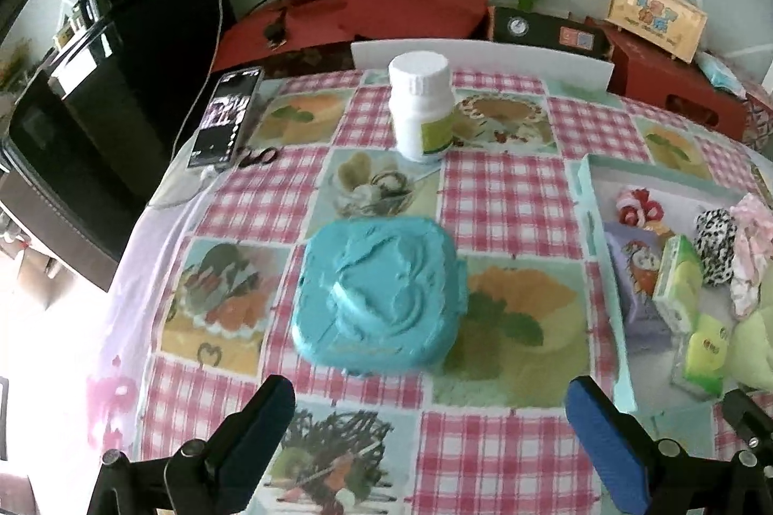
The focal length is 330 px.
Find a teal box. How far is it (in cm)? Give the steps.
Position in the image: (382, 288)
Edge pixels: (296, 295), (467, 295)
Size in pixels = 467 - 296 = 171 px
Physical size ~ 8.4 cm
Distance = focal length * physical size / size in pixels = 330 * 8.4 / 171 = 16.2 cm
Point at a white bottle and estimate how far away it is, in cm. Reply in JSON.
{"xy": [421, 94], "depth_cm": 23.3}
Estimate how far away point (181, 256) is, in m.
0.26
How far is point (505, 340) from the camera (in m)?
0.23
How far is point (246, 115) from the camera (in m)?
0.33
